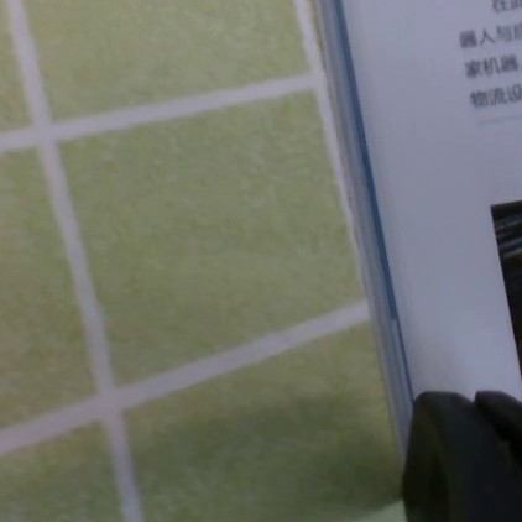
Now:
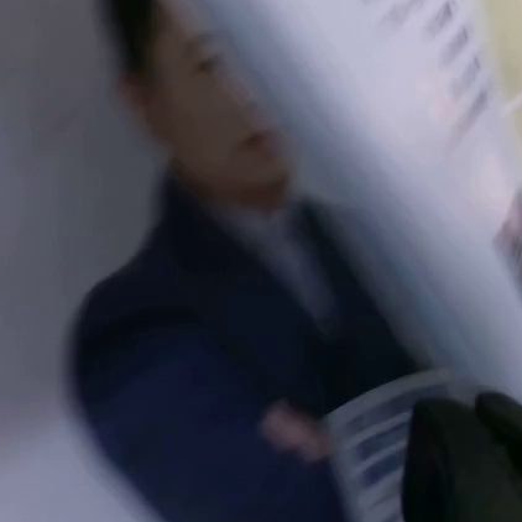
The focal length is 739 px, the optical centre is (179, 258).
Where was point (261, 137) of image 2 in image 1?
out of view
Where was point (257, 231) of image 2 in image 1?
out of view
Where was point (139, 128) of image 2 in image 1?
out of view
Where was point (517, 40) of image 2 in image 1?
out of view
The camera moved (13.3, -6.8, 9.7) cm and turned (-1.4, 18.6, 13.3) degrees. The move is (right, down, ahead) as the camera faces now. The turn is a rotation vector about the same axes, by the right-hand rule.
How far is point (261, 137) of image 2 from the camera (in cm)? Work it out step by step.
Same point in image 1: out of view, so can't triangulate
Depth ≈ 18.4 cm
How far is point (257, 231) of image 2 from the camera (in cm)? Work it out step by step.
Same point in image 1: out of view, so can't triangulate
Depth ≈ 17.6 cm
